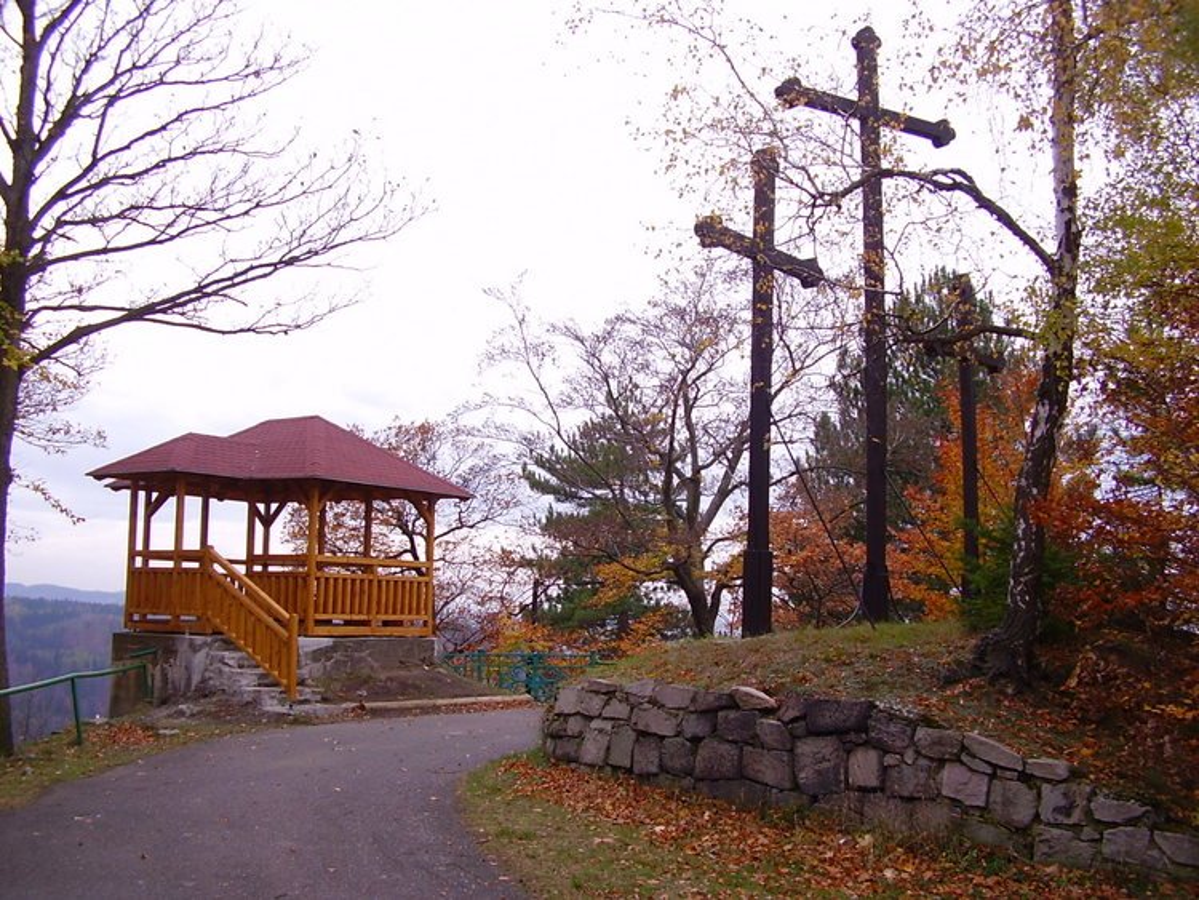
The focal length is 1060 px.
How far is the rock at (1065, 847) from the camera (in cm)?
615.2
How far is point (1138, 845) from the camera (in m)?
5.91
